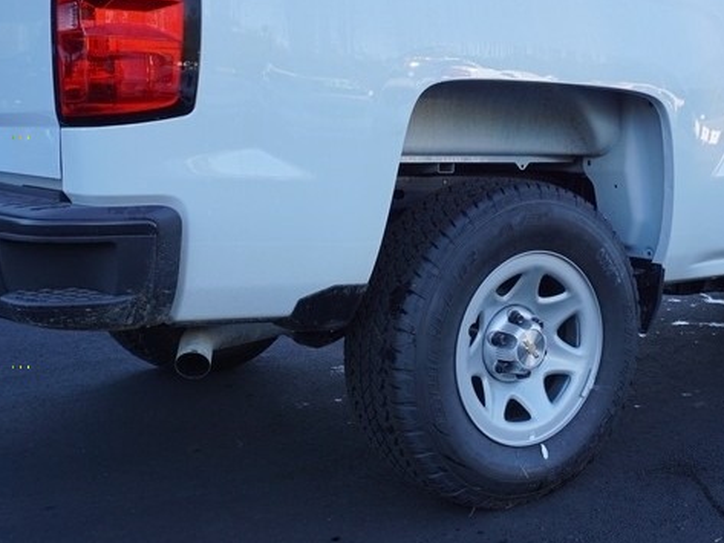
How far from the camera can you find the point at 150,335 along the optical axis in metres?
3.51

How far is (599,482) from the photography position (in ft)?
9.68

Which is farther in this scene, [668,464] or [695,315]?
[695,315]

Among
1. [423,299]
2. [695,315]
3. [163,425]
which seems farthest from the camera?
[695,315]

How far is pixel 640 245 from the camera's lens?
3.03m

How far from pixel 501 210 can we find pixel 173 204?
87 cm

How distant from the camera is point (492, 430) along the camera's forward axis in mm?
2673

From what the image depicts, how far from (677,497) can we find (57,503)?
1788 millimetres

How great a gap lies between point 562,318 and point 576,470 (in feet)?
1.42

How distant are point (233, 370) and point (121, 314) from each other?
7.31 ft

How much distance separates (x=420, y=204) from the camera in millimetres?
2631

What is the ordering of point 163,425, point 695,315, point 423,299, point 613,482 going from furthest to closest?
point 695,315
point 163,425
point 613,482
point 423,299

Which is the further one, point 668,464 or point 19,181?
point 668,464

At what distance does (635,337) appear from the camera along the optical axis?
2.87m

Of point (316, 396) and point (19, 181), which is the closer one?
point (19, 181)

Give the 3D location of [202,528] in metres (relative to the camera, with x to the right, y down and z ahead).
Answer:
(-0.42, 0.69, 2.78)

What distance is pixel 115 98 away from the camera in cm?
213

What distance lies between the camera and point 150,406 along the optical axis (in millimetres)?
3879

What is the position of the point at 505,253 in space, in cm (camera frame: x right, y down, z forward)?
(39, -5, 259)

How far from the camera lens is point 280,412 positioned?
148 inches

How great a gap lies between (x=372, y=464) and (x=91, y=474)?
865 mm

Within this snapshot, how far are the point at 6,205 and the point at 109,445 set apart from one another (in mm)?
1382

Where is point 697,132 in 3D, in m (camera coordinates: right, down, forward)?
(1.04, -0.43, 2.89)
